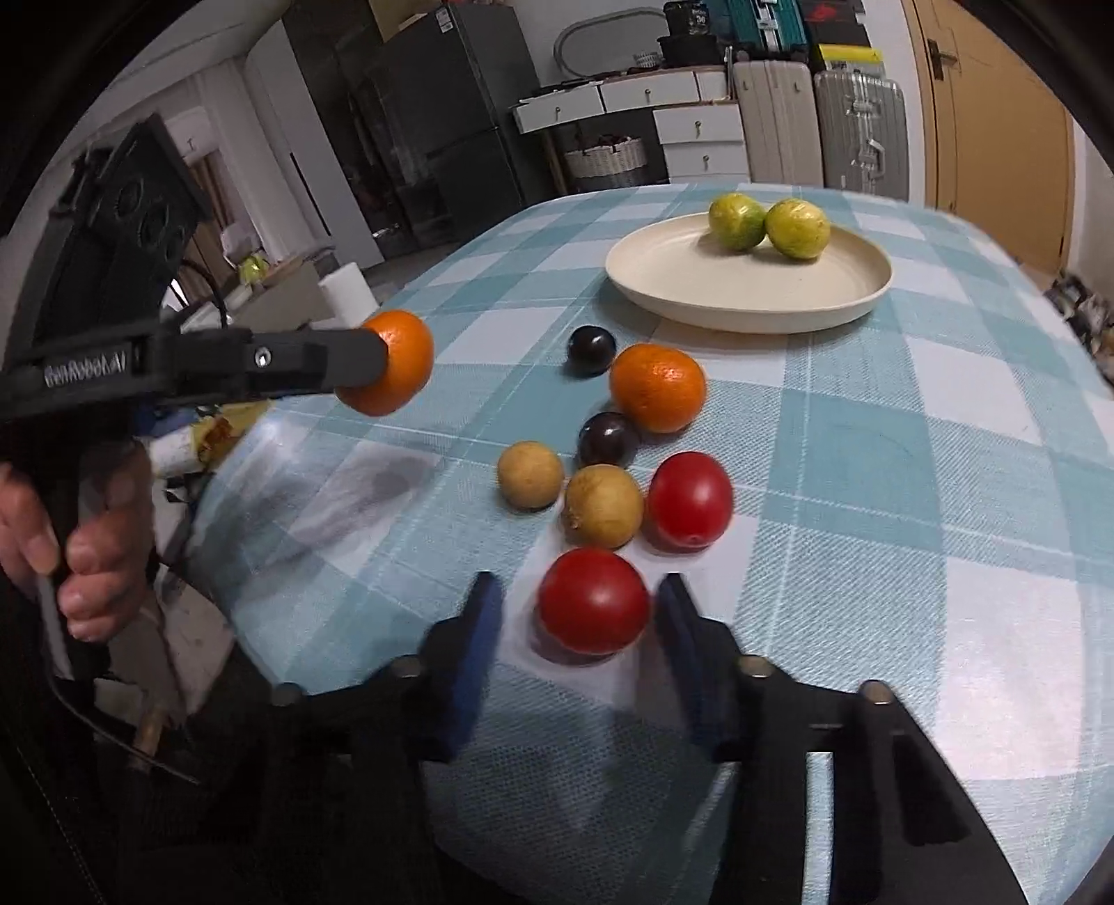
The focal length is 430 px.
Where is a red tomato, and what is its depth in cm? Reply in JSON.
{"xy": [593, 601], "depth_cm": 10.7}
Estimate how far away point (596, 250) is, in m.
0.357
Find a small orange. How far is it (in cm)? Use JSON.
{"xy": [659, 384], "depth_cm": 15.2}
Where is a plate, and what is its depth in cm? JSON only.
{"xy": [670, 268], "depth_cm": 28.4}
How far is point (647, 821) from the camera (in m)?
0.086
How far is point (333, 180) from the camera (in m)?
2.018
